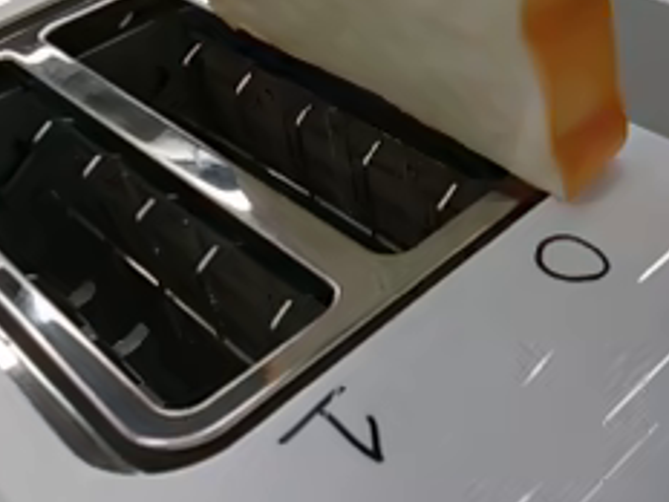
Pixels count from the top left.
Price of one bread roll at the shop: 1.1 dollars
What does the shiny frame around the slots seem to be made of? Polished metal
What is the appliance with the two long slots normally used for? Toasting bread
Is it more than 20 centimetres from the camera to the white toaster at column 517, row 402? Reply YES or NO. NO
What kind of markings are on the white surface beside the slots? There are dark hand-drawn marks, including an oval and an angular shape made of strokes.
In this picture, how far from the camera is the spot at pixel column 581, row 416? The depth of the spot at pixel column 581, row 416 is 12.9 centimetres.
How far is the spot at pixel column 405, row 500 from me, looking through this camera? In this image, the depth of the spot at pixel column 405, row 500 is roughly 12.0 centimetres.
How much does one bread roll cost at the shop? 1.1 dollars
